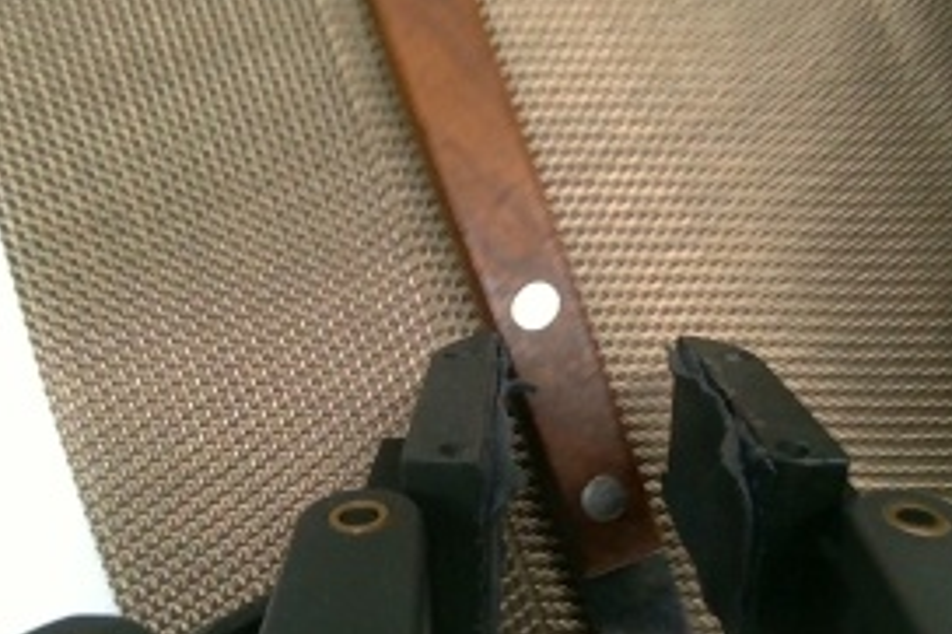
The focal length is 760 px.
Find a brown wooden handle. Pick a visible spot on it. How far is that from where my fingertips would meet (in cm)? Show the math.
Where the fingertips would meet: pixel (578, 402), depth ≈ 11.2 cm
Brown wooden handle: pixel (425, 12), depth ≈ 11.1 cm
Forward = object depth - fingertip depth = 11.1 - 11.2 = -0.1 cm
Right of the fingertips ≈ -2.2 cm
Down from the fingertips ≈ -5.7 cm
Distance = √(forward² + right² + down²) = √((-0.1)² + (-2.2)² + (-5.7)²) = 6.1 cm
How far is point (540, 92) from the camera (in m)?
0.120
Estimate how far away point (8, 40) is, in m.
0.119
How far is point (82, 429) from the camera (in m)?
0.113
